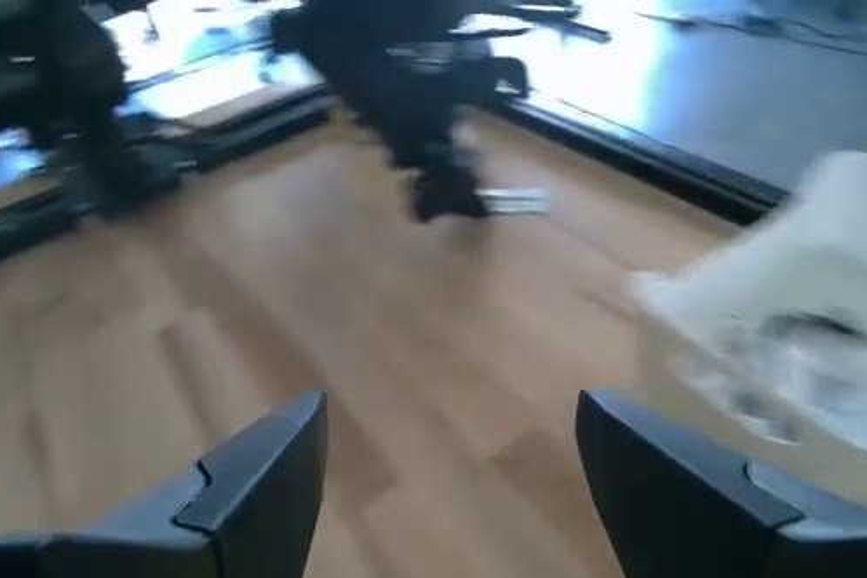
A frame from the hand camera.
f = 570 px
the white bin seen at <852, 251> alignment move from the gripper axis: 27.2 cm right / 3.2 cm down
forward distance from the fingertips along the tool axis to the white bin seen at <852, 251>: 25.2 cm
